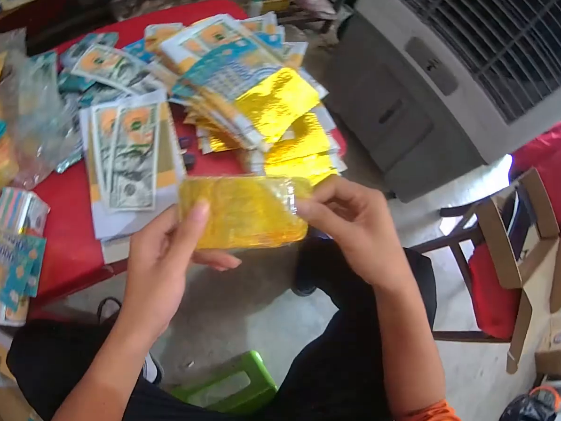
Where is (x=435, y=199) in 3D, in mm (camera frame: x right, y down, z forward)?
(682, -53, 1135)

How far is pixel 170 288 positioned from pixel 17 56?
44.5cm

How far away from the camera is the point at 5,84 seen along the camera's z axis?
0.826 ft

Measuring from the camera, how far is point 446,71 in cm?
55.8

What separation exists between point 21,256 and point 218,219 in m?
0.207

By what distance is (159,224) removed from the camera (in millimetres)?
248

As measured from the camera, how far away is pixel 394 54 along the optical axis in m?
0.659

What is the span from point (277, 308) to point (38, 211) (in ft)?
2.249

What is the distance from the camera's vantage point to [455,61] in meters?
0.525

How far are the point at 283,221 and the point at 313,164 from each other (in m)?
0.126

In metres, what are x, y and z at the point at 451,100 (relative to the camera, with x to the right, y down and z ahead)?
(0.434, -0.271, 0.594)

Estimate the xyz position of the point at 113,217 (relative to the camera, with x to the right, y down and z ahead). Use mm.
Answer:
(-189, 7, 291)

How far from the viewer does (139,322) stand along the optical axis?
21.4 centimetres

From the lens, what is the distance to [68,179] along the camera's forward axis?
306 mm

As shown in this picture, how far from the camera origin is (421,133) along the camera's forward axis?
739 millimetres

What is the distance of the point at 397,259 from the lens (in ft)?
0.885
